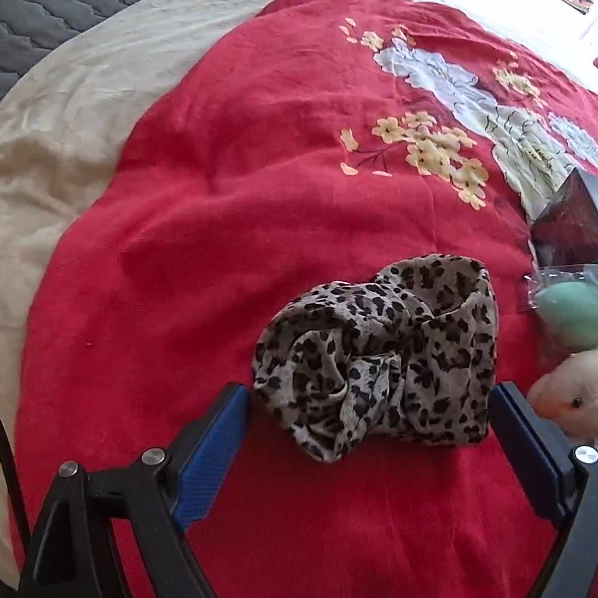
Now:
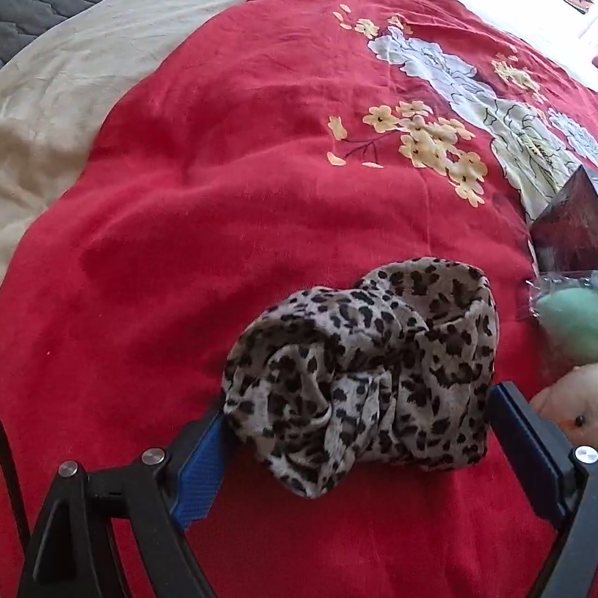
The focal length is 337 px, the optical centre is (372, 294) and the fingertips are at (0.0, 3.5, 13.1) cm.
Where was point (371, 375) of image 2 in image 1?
[382, 358]
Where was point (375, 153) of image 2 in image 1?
[384, 162]
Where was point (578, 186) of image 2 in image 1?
[572, 187]
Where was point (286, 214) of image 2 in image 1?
[306, 220]
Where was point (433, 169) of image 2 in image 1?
[438, 176]
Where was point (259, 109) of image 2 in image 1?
[276, 124]
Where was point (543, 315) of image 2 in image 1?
[541, 307]
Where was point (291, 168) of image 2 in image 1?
[308, 179]
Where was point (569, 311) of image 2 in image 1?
[564, 303]
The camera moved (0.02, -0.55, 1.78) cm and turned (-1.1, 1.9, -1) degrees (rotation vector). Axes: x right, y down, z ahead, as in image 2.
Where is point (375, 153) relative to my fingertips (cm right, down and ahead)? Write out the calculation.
In image 1: (384, 162)
Lens distortion: small
With the camera's turn undone = (384, 162) rotated by (1.1, -1.9, 1) degrees = (375, 155)
Shift in y = 155 - 153 = 2 px, too small to triangulate
Depth: about 19.0 cm
Right of the camera: about 0.2 cm
Down from the camera: about -8.5 cm
Offset = (right, down, depth) - fingertips = (0.2, -8.5, 19.0) - (0.0, 3.5, 13.1) = (0.2, -12.0, 5.9) cm
Would closing now pinch that exact spot? no
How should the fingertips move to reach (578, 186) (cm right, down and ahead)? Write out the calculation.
In image 1: (572, 187)
Lens distortion: large, but it mostly cancels out here
With the camera's turn undone = (572, 187) rotated by (1.1, -1.9, 1) degrees = (560, 185)
Shift in x = 560 - 578 = -18 px
Pixels from centre = 560 - 372 = 188 px
Depth = (focal length * move right - pixels from centre * move ahead) / shift = (337 * 0.02 - 188 * 1.78) / (-18) = (6.74 - 334.64) / (-18) = -327.9 / (-18) = 18.2 cm
Right of the camera: about 13.4 cm
Down from the camera: about -7.0 cm
Offset = (right, down, depth) - fingertips = (13.4, -7.0, 18.2) - (0.0, 3.5, 13.1) = (13.4, -10.5, 5.1) cm
Would closing now pinch that exact spot? no
